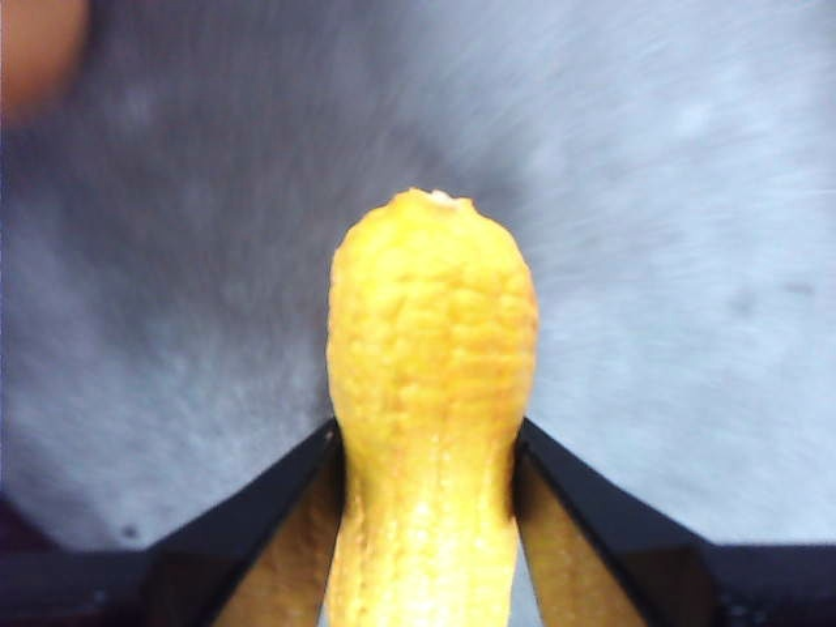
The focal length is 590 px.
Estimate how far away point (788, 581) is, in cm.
8.1
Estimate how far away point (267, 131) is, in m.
0.155
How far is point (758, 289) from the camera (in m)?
0.195
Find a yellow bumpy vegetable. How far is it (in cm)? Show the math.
Pixel: (434, 314)
Edge pixels: (335, 408), (524, 408)
Size in the image = 524 - 335 = 189 px
Physical size ≈ 3.9 cm
Depth = focal length × physical size / size in the image = 590 × 3.9 / 189 = 12.2 cm
